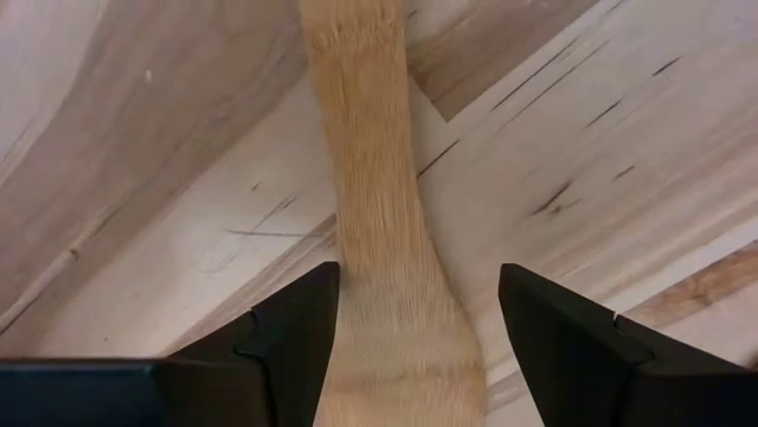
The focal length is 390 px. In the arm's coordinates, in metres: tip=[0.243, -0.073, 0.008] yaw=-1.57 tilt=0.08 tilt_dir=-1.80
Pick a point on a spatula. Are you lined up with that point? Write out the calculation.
Spatula: pixel (368, 178)
Where the gripper would land: (411, 267)
Offset right in the picture ≈ -0.013 m
Offset up in the picture ≈ 0.029 m
Picture right, in the arm's axes = (cos(yaw), sin(yaw)) = (cos(-1.57), sin(-1.57)) = (0.001, -1.000)
Picture up, in the arm's axes = (-sin(yaw), cos(yaw)) = (1.000, 0.001)
Move = offset right * picture right + offset up * picture up = -0.013 * (0.001, -1.000) + 0.029 * (1.000, 0.001) = (0.029, 0.013) m
Goal = tip + move = (0.243, -0.073) + (0.029, 0.013) = (0.272, -0.060) m
Length of the move = sqrt(0.029^2 + 0.013^2) = 0.032 m
Lined up (within 0.02 m)? 0.032 >= 0.02, so no
